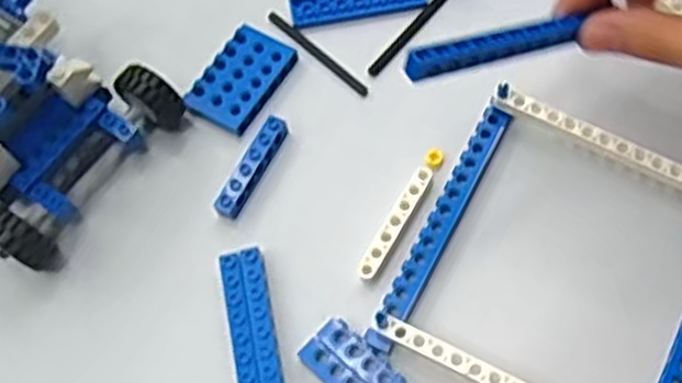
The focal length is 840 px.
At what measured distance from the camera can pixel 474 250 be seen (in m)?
0.34

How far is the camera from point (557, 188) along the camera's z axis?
351mm

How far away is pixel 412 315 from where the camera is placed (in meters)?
0.33

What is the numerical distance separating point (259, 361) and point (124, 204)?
0.10 meters

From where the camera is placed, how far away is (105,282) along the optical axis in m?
0.36

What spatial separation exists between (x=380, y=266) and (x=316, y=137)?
0.230ft

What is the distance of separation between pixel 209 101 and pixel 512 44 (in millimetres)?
144

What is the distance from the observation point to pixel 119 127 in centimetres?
36.5

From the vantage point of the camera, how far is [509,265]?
340mm

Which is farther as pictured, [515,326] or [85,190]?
[85,190]

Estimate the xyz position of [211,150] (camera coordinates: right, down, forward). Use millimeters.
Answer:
(-55, -18, 375)

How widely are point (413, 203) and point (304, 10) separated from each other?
112 mm

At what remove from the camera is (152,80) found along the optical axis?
36.3 centimetres

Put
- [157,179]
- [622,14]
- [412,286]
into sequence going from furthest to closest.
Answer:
[157,179] → [412,286] → [622,14]

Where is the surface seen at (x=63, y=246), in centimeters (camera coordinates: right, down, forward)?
(-11.3, 2.3, 36.4)

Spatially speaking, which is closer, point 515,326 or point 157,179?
point 515,326

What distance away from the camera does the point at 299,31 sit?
15.54 inches

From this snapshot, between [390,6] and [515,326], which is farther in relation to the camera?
[390,6]

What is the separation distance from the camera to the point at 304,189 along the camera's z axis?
0.37m

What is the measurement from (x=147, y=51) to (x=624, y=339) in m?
0.26

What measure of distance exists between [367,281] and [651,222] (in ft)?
0.40

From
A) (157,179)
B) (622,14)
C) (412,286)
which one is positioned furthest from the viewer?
(157,179)

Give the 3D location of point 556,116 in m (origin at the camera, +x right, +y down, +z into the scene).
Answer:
(0.091, -0.032, 0.348)
